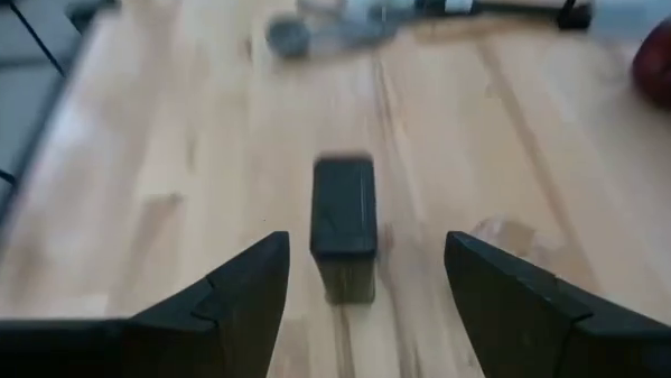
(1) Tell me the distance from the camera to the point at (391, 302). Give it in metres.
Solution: About 0.227 m.
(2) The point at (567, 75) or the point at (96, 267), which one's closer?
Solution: The point at (96, 267).
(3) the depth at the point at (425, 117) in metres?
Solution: About 0.304 m.
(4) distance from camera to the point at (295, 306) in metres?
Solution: About 0.230 m.
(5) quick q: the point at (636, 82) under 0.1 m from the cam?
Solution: Nope.
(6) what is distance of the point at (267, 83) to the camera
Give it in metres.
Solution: About 0.338 m.
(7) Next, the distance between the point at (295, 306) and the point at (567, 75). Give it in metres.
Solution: About 0.302 m.
